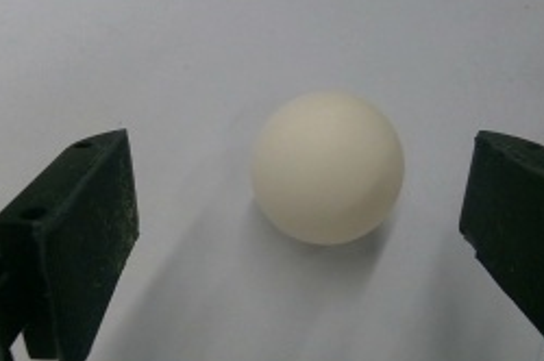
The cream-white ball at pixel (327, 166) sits 4.2 inches from the camera.
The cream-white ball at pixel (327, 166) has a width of 1.5 inches.
